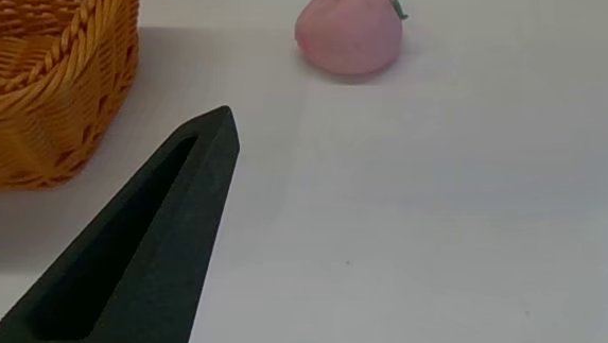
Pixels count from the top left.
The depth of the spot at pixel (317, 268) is 316mm.
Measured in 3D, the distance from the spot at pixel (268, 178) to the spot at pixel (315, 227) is 43mm.
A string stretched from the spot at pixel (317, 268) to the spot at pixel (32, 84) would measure 150mm.
